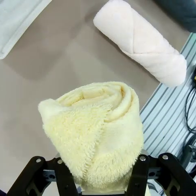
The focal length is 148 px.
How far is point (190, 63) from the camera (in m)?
0.512
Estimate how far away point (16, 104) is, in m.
0.277
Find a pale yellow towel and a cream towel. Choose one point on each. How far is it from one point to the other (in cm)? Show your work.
Pale yellow towel: at (97, 127), depth ≈ 9.3 cm
Cream towel: at (141, 41), depth ≈ 25.0 cm
Gap across the image ≈ 14.8 cm
Depth gap = 25.0 − 9.3 = 15.7 cm
Straight-line distance = √(gap across the image² + depth gap²) = √(14.8² + 15.7²) = 21.6 cm
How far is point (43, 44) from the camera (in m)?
0.273
